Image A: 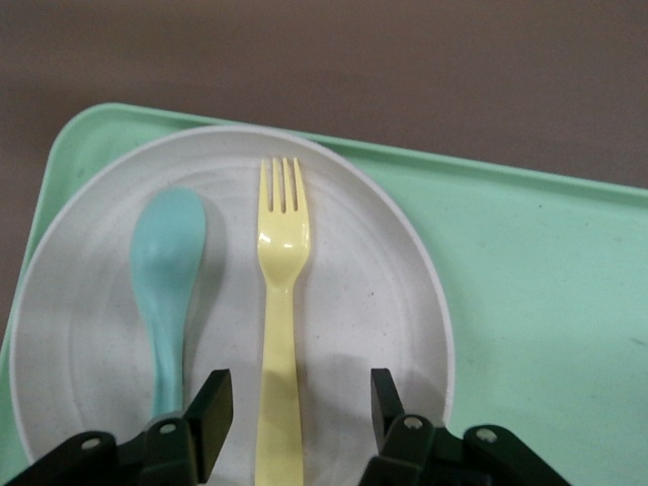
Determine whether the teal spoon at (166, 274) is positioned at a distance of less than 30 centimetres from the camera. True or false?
true
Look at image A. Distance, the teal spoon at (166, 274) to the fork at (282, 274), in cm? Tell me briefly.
That's roughly 5.4 centimetres.
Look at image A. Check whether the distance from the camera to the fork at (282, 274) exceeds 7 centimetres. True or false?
true
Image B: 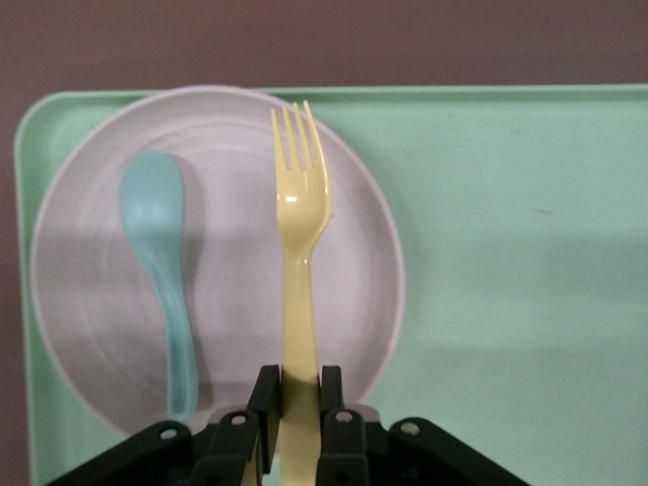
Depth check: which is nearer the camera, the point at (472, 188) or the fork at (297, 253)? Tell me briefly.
That would be the fork at (297, 253).
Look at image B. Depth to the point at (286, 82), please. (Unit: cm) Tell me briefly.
The camera is 21.4 centimetres from the point at (286, 82).
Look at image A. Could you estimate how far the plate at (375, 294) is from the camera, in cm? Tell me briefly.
Approximately 17.8 centimetres.
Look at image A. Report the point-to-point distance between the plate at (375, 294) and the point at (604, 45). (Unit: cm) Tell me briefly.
Estimated: 15.3 centimetres.
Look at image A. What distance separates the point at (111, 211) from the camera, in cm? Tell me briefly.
Somewhere near 18.8 centimetres.
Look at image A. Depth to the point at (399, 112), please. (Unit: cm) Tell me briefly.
Its depth is about 18.8 centimetres.
